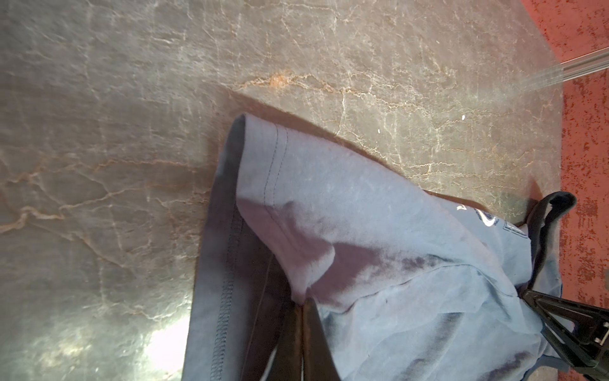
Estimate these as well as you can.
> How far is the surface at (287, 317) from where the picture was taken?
8.3 cm.
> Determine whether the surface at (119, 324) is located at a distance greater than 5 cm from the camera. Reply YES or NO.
YES.
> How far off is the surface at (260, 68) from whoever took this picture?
15.5 cm.
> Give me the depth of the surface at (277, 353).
6.5 cm.
